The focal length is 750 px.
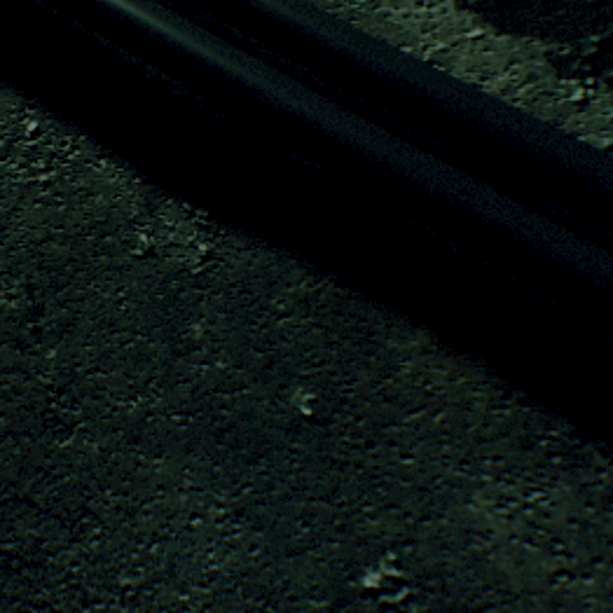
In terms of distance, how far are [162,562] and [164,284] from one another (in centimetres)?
33

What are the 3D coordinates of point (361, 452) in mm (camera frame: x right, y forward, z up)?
(51, 938, -160)

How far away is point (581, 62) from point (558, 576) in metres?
0.56

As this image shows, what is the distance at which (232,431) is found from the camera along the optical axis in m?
0.95

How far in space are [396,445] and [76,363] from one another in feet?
1.30

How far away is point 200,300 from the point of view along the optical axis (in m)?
0.94

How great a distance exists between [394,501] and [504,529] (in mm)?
113

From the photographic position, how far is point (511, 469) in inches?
36.5

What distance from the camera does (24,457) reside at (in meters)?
0.96

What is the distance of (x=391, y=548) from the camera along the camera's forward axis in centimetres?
94

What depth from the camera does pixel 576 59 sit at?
0.90 meters

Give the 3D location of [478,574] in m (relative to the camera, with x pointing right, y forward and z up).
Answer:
(0.17, 0.94, -0.28)

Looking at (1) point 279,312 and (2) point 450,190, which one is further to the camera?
(1) point 279,312

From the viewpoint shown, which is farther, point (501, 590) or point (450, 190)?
point (501, 590)

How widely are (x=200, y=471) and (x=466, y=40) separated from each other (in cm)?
60

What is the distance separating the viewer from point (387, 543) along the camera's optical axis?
3.08 feet

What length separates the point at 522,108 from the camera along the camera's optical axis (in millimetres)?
907

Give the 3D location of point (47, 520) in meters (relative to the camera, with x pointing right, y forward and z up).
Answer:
(-0.33, 0.96, -0.27)

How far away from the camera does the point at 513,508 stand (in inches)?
36.6

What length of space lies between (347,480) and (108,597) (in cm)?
33
